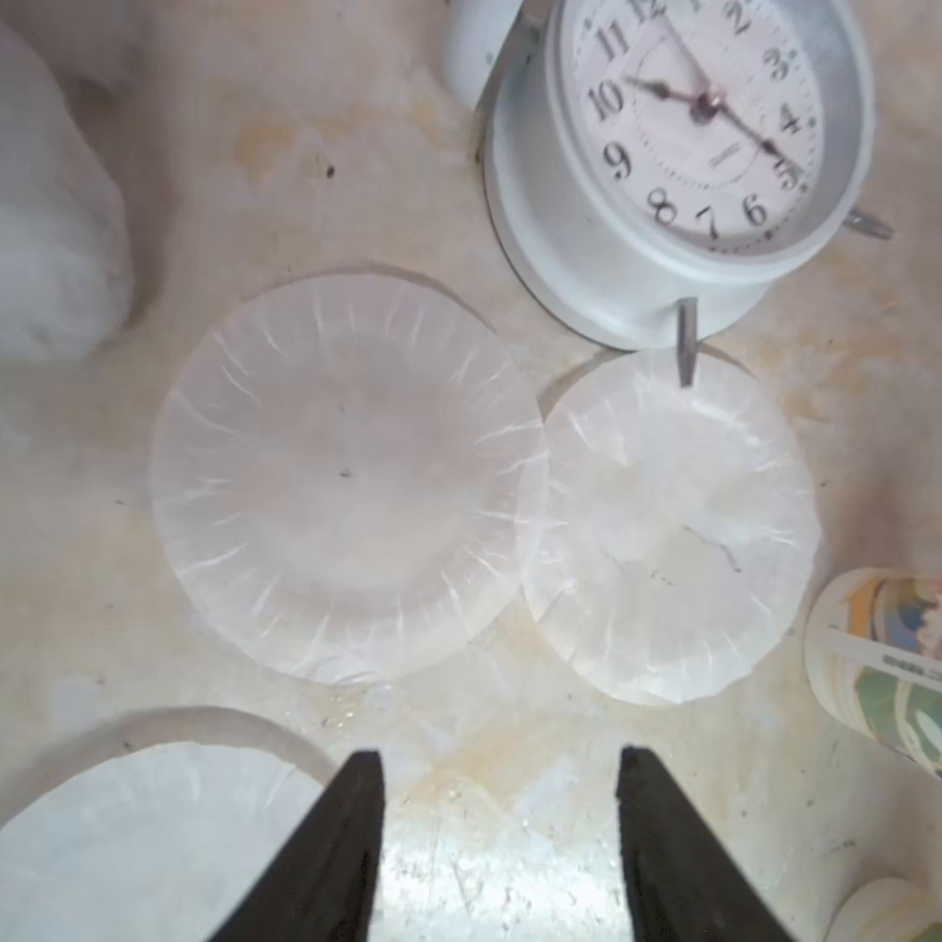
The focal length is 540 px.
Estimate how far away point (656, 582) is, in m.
0.195
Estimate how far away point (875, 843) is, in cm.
21.8
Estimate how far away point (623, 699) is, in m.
0.193
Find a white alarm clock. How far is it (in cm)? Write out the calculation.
Pixel: (679, 137)
Opposite edges: (484, 174), (865, 174)
Apparent span = 865 - 484 = 381 px
True span ≈ 11.5 cm
Distance = focal length · true span / apparent span = 540 · 11.5 / 381 = 16.3 cm
